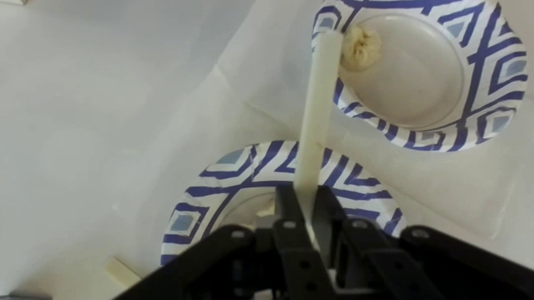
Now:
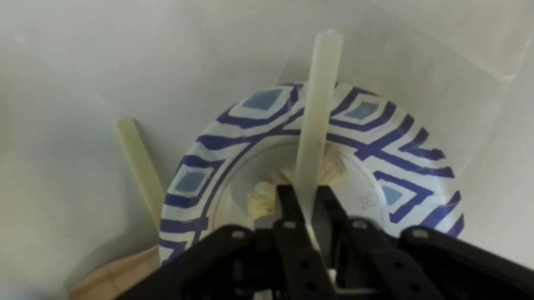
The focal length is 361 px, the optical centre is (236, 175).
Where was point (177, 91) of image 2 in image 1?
hidden
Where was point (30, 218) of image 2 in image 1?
out of view
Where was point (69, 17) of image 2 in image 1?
[143, 214]
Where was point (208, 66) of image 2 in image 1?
hidden
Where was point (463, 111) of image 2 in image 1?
hidden
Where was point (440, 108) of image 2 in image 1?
hidden
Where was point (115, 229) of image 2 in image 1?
out of view
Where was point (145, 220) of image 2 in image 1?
out of view
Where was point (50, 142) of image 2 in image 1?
out of view
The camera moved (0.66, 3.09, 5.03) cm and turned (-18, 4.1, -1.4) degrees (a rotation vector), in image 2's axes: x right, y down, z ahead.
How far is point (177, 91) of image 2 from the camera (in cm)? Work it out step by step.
Same point in image 1: hidden, so can't triangulate
Depth ~ 19.5 cm
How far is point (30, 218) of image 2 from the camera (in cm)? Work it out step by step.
Same point in image 1: out of view, so can't triangulate
Depth ~ 19.1 cm
